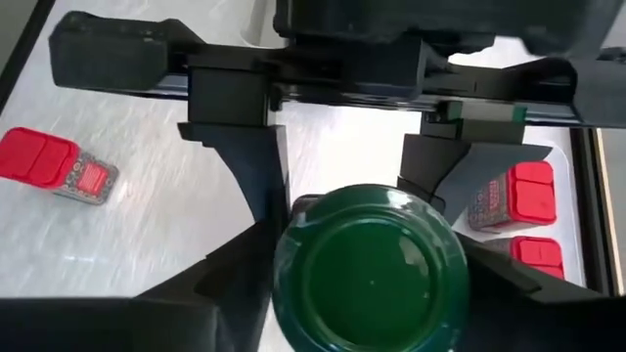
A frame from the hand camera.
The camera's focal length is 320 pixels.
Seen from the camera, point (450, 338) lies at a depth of 7.1 centimetres.
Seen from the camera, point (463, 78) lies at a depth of 10.7 centimetres.
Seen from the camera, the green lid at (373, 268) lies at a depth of 7.0 centimetres.
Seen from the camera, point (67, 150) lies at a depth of 28.9 centimetres.
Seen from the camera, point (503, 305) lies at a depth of 6.2 centimetres.
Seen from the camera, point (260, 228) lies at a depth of 9.6 centimetres.
